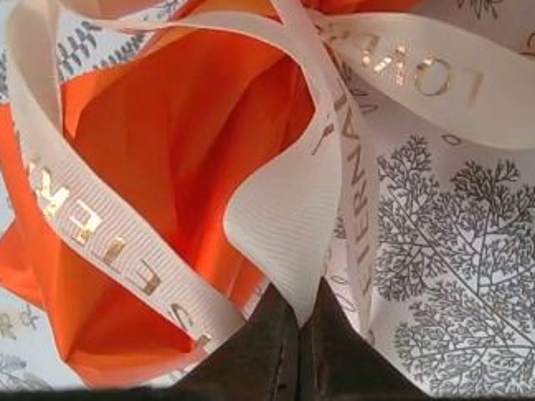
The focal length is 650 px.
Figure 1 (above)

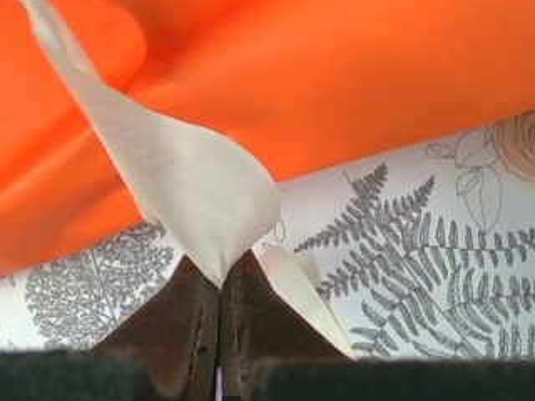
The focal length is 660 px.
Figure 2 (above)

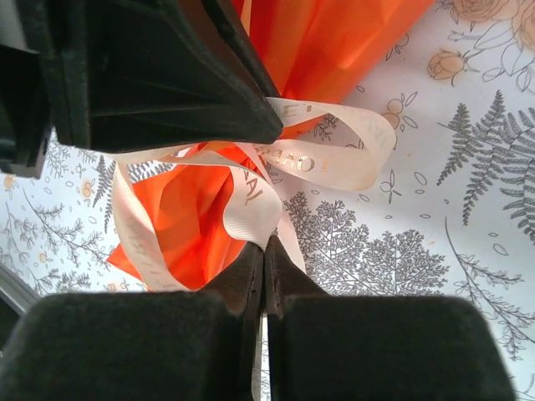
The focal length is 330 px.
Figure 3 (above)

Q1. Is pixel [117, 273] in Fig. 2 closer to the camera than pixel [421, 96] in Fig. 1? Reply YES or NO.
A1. NO

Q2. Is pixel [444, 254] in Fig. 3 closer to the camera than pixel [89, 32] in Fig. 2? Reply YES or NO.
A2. YES

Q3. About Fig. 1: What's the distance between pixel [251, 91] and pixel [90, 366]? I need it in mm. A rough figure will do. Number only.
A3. 81

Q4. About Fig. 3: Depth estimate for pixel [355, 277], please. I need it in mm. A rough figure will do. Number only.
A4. 219

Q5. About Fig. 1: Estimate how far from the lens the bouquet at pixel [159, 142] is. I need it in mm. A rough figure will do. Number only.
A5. 155

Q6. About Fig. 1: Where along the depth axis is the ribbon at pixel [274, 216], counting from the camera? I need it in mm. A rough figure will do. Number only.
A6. 117

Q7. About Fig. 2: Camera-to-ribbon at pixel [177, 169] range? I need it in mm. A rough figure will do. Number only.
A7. 134

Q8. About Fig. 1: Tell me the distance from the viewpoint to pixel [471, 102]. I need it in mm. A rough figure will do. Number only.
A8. 152

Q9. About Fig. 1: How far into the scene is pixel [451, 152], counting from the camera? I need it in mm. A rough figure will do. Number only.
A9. 190

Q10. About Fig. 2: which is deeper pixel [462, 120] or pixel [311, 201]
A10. pixel [311, 201]

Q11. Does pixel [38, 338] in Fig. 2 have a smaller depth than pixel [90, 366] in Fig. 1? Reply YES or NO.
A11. NO

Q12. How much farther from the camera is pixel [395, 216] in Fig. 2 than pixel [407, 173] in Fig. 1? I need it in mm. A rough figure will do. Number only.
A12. 63

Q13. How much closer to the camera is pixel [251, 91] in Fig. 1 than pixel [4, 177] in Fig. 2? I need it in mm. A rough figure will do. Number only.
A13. 65

